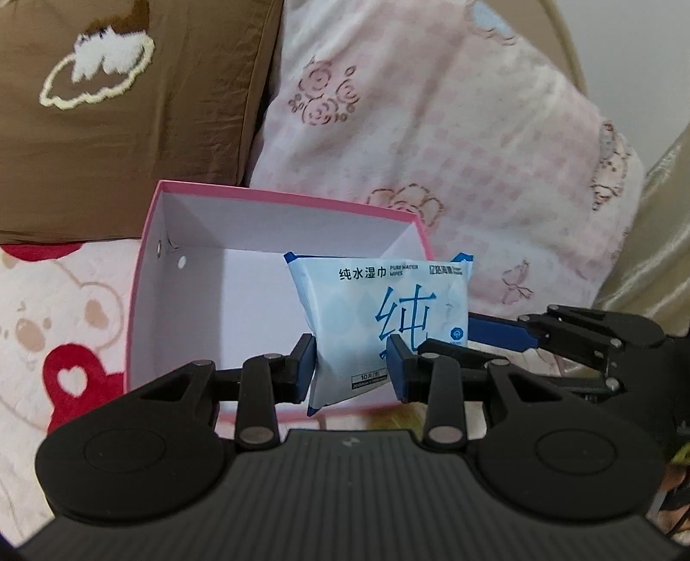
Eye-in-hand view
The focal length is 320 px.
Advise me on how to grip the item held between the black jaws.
Hold it gently but firmly, since it is a soft packet that could be squashed or burst.
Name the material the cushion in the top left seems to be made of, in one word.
Fabric
Please tell me whether pixel (499,285) or the open pink box at pixel (146,276) is farther from the camera.
Pixel (499,285).
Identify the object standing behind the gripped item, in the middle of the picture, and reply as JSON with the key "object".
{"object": "open box"}
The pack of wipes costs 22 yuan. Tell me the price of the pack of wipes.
The pack of wipes costs 22 yuan.
What is the depth separation between pixel (182,335) and pixel (448,155), the farther of the two?
4.4 cm.
Can you tell how far the pink checked pillow at pixel (431,142) is from the camera?
32.6 cm.
What is the depth value of the brown pillow at pixel (108,107)?
21.7 cm.
